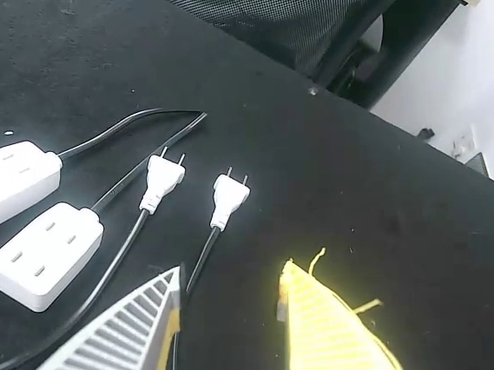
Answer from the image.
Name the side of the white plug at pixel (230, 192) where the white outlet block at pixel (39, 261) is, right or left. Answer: left
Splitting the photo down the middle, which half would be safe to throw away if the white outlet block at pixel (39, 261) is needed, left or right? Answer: right
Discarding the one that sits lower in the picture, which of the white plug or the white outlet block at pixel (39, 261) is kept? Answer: the white plug
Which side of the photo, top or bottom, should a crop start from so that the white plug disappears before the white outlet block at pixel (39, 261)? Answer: top
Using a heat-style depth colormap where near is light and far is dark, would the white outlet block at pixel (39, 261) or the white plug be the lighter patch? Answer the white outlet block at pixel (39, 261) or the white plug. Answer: the white outlet block
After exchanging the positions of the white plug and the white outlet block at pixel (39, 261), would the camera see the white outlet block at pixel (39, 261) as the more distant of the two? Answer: yes
